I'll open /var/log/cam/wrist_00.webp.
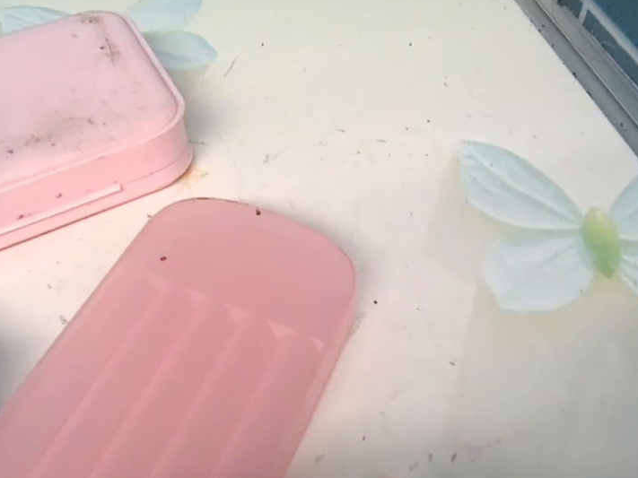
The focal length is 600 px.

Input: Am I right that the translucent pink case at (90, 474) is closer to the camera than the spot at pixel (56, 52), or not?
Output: Yes
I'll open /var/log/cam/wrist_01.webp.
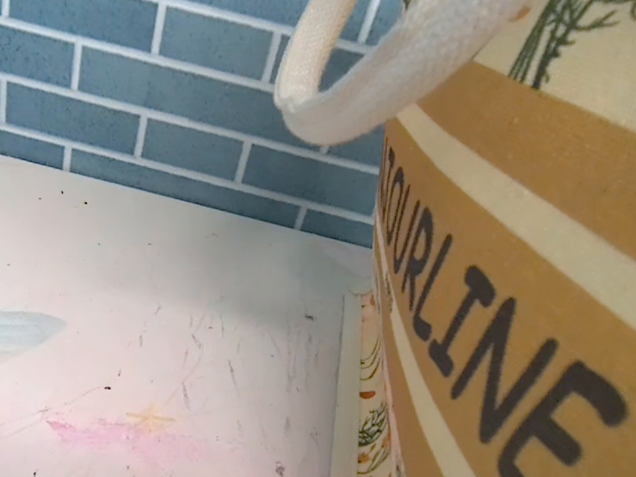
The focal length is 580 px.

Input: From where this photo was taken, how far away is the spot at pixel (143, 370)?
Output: 29.0 cm
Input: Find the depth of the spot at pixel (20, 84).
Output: 46.5 cm
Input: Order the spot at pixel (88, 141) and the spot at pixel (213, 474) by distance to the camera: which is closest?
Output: The spot at pixel (213, 474)
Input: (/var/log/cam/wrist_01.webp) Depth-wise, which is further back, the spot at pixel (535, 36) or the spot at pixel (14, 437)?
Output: The spot at pixel (14, 437)
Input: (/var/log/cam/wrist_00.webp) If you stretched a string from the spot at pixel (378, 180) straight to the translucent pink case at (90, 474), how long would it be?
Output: 14.7 cm
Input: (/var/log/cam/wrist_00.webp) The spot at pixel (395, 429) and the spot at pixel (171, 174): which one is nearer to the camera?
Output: The spot at pixel (395, 429)
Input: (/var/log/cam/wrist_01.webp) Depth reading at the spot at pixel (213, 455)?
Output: 26.0 cm
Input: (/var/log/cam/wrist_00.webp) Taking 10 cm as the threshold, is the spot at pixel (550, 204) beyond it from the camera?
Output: Yes
